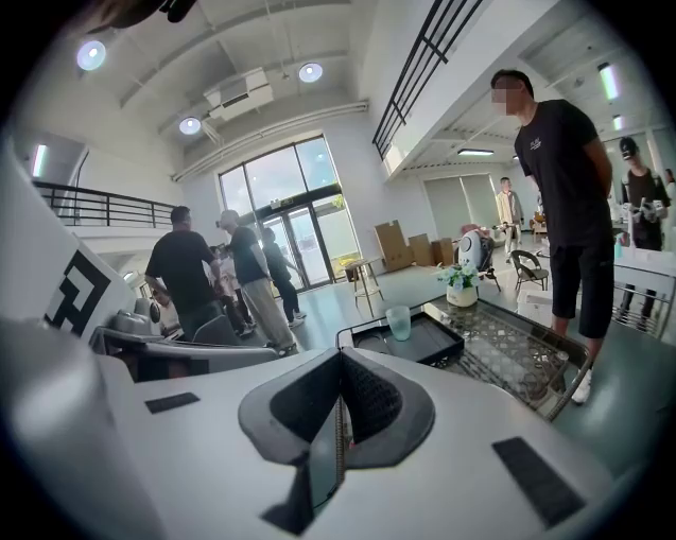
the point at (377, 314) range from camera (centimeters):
206.7
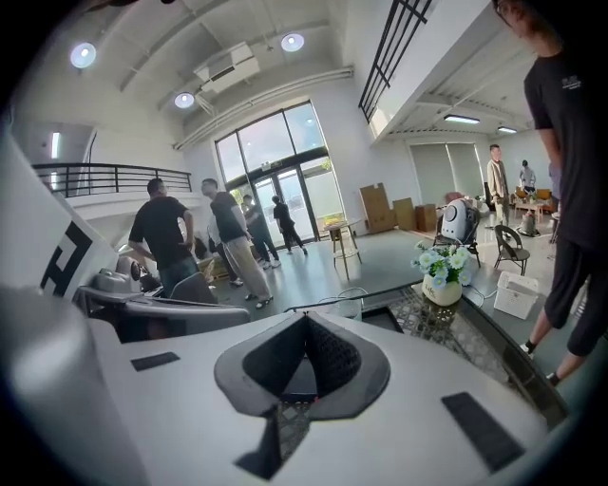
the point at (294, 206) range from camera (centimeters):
418.6
